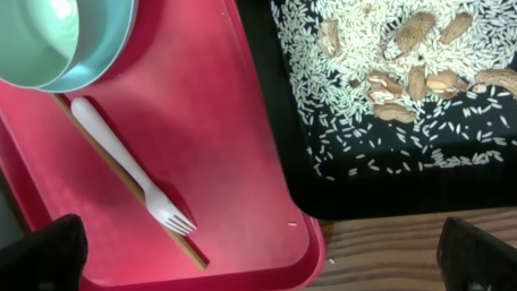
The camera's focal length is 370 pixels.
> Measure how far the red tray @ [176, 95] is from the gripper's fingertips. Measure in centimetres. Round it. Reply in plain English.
The Euclidean distance from the gripper fingertips to the red tray @ [176, 95] is 22cm.
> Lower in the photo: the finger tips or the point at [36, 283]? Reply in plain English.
The point at [36, 283] is lower in the photo.
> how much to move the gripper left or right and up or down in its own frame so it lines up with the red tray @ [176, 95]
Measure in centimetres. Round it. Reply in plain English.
Aligning the claw with the red tray @ [176, 95] in the tool frame takes 7cm to the left and 5cm down.
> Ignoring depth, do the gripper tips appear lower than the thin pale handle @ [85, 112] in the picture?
Yes.
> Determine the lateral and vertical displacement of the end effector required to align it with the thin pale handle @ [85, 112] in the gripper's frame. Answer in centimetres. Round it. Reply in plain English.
The sideways and vertical offset from the gripper's axis to the thin pale handle @ [85, 112] is 16cm to the left and 7cm down.
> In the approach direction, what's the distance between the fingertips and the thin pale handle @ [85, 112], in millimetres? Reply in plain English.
The thin pale handle @ [85, 112] lies ahead of the gripper tips, along the gripper axis, by 216mm.
